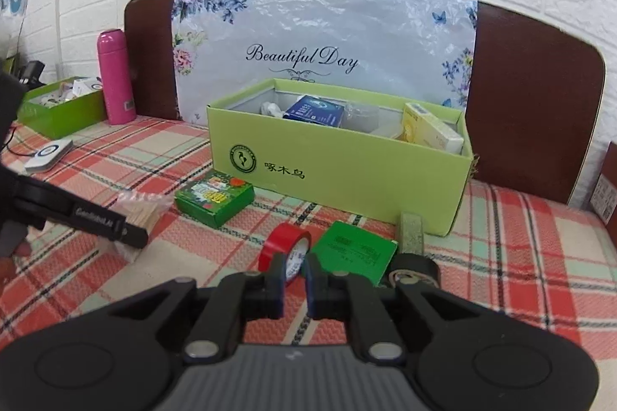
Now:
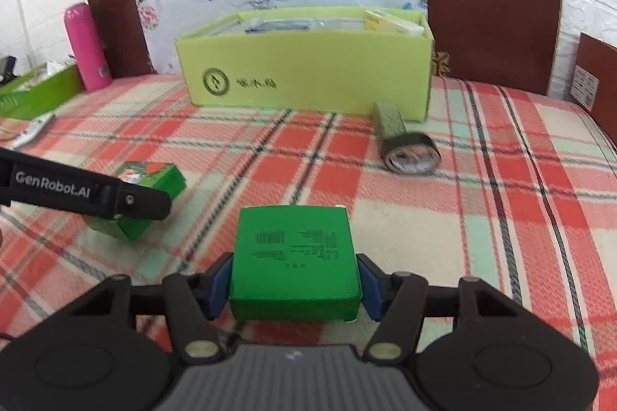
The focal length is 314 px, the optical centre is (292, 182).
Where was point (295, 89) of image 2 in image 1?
[323, 185]
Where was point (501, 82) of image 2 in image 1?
[525, 188]
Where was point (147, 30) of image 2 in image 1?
[179, 75]
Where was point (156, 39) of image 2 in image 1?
[186, 86]
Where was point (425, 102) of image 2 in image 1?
[451, 219]
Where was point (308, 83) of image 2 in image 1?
[337, 182]
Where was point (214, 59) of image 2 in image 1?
[245, 136]
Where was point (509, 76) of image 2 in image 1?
[534, 183]
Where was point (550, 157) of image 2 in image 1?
[561, 282]
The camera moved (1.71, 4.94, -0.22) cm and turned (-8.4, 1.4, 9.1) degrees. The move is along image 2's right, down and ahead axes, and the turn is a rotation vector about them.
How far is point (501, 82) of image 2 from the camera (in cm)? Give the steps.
Match in image 1: (525, 188)
Lens distortion: too large to triangulate
Estimated depth: about 36.9 cm
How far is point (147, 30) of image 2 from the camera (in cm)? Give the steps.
Match in image 1: (179, 75)
Lens distortion: too large to triangulate
Estimated depth: about 49.1 cm
